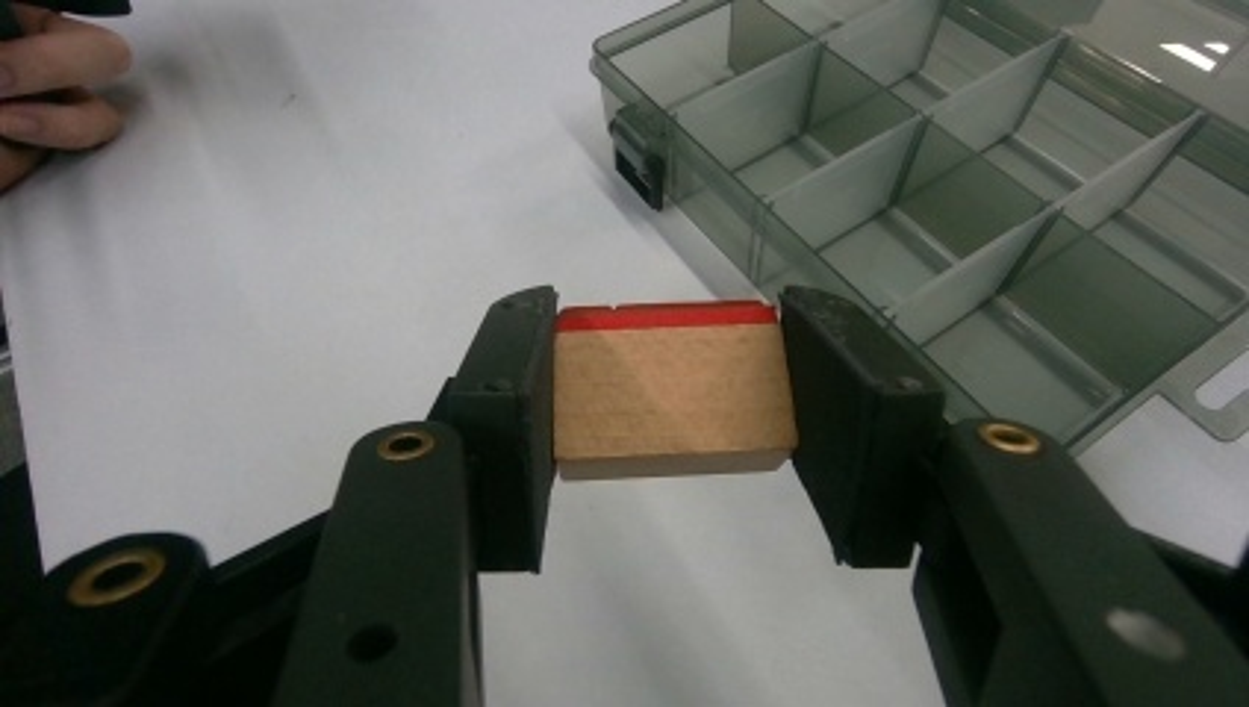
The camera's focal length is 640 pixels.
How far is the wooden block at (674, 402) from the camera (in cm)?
9.5
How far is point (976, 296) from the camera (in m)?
0.196
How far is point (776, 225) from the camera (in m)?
0.181
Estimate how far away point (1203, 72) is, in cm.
25.5
